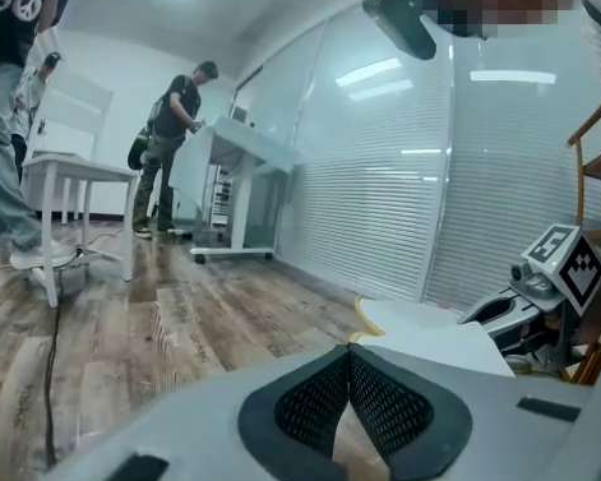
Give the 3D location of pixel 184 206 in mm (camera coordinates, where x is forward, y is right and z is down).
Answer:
(2708, -1712, -505)

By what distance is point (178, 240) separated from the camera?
1624mm

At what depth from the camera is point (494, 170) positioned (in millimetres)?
504

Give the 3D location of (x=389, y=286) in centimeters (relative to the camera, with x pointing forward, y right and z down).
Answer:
(83.3, 42.0, 22.1)

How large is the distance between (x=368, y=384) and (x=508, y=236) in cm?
85.9

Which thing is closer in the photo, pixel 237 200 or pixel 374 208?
pixel 374 208

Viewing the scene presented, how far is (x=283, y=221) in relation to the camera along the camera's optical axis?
4.707ft

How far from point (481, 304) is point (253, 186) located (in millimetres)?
1853

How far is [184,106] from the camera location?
1.525 meters

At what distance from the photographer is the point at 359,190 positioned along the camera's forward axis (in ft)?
3.224

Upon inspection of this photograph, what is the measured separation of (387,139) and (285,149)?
634mm

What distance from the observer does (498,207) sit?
1.656 ft

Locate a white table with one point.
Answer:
[73, 172]

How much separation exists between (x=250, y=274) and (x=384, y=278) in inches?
27.00

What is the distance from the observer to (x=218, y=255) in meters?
1.309

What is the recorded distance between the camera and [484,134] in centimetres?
51.5

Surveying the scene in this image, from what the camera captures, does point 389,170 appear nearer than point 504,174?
No

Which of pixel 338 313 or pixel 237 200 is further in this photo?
pixel 237 200
